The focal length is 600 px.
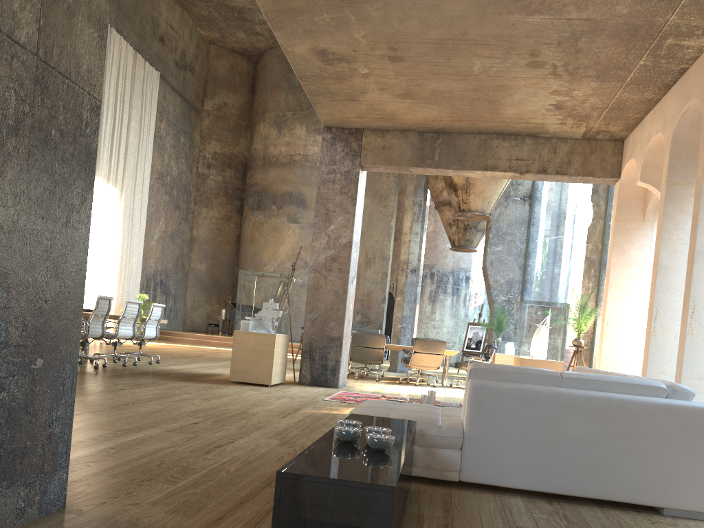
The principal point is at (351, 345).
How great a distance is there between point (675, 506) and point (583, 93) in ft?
17.7

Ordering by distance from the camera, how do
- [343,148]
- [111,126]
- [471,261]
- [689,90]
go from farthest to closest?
[471,261] > [111,126] > [343,148] > [689,90]

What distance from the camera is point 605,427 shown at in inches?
130

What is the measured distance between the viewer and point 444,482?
355cm

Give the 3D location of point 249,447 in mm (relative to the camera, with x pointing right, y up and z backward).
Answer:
(-684, -675, -4020)

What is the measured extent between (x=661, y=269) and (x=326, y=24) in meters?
4.34

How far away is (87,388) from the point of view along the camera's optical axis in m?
6.20

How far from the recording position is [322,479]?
1.84 metres

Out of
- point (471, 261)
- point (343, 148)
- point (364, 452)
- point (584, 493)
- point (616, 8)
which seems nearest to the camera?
point (364, 452)

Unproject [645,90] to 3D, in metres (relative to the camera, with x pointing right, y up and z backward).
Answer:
(3.29, 2.86, -6.76)

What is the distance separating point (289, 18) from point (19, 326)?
5.02 m

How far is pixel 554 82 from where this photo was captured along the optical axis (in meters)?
6.77

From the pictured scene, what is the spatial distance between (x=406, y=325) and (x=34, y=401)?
13009 millimetres

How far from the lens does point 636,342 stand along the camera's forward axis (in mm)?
8387

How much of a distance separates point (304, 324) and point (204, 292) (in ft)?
52.2

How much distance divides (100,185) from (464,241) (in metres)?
10.5

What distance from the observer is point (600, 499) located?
3316 mm

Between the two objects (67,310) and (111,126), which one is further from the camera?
(111,126)

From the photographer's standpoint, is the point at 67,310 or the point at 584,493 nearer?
the point at 67,310

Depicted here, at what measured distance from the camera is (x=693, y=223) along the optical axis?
18.6 feet

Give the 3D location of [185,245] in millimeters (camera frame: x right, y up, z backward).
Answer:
(-6373, 3862, -23191)

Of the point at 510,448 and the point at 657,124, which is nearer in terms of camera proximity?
the point at 510,448

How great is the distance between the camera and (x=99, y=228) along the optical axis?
56.2 ft
